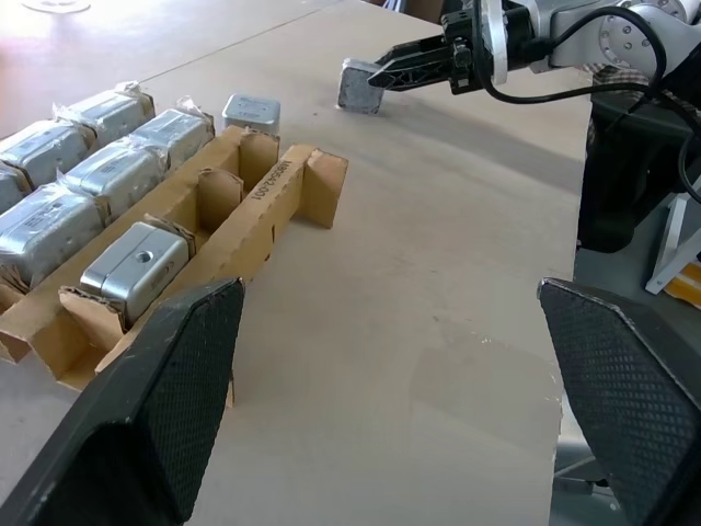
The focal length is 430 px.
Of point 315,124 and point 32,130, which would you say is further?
point 315,124

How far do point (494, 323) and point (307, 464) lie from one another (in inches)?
5.14

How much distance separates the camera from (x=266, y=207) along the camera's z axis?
0.745 ft

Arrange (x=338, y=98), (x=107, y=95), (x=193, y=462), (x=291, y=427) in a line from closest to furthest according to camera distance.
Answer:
(x=193, y=462) < (x=291, y=427) < (x=107, y=95) < (x=338, y=98)

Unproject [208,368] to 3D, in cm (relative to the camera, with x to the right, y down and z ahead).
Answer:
(-2.6, 1.9, 7.9)

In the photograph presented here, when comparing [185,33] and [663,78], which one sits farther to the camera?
[185,33]

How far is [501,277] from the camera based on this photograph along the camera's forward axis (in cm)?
27.3

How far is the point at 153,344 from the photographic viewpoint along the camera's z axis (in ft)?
0.223

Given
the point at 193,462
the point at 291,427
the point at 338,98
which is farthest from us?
the point at 338,98

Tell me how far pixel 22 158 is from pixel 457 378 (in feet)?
0.780

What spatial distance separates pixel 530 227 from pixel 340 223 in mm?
143

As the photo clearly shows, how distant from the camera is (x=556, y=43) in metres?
0.333

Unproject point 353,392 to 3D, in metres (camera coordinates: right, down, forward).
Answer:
(0.001, 0.058, 0.199)

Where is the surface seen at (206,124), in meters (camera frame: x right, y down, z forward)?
(-0.087, -0.085, 0.258)

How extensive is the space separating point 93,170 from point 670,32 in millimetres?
380

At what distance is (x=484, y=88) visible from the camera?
1.165ft

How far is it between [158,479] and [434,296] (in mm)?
205

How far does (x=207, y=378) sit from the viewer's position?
7.9cm

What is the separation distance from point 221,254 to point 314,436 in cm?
9.0

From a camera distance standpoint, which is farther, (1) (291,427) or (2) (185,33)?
(2) (185,33)

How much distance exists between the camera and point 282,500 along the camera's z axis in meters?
0.160

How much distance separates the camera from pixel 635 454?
68mm

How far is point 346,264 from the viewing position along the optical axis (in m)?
0.259
